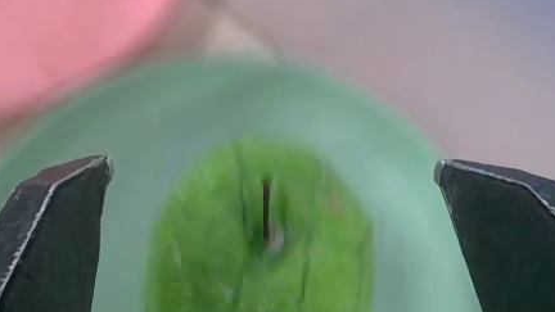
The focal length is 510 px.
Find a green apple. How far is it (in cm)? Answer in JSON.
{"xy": [261, 277], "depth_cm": 12.7}
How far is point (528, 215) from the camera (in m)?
0.075
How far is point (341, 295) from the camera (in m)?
0.128
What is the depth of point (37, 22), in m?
0.238
